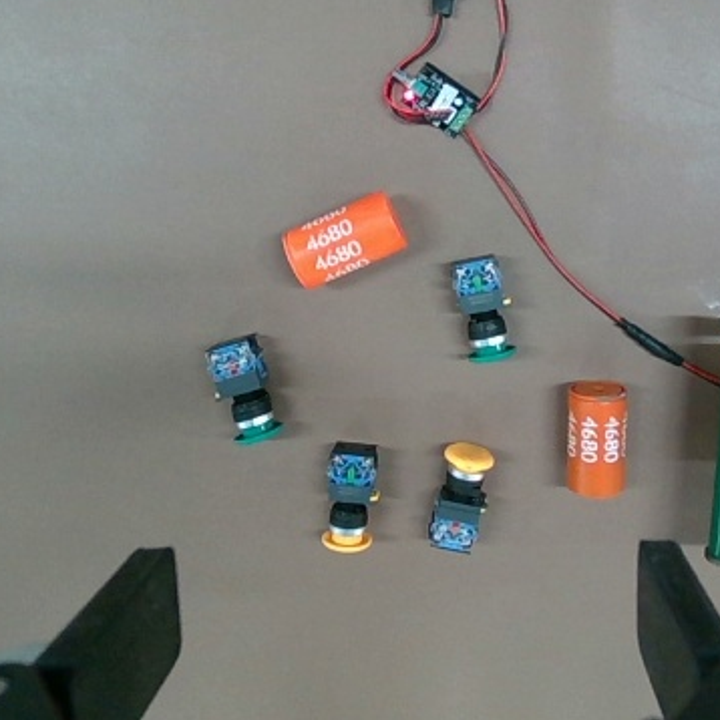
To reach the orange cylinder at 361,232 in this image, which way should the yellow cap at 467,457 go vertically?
Up

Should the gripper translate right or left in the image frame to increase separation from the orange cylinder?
Right

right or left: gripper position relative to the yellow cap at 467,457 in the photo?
Left

